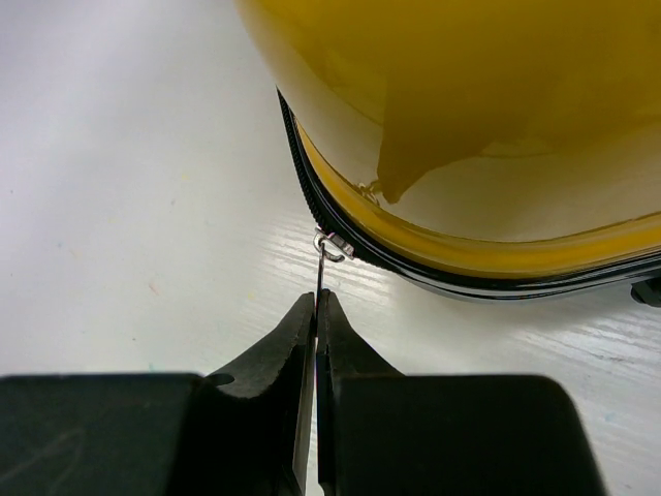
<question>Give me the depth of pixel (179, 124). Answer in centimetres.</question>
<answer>32.2</answer>
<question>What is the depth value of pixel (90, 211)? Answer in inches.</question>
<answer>12.9</answer>
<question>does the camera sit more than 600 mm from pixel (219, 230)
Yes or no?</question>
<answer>no</answer>
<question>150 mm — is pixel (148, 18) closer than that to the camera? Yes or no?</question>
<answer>no</answer>
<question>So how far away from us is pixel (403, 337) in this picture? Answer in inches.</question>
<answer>9.4</answer>
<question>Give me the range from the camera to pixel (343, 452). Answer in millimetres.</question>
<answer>30</answer>
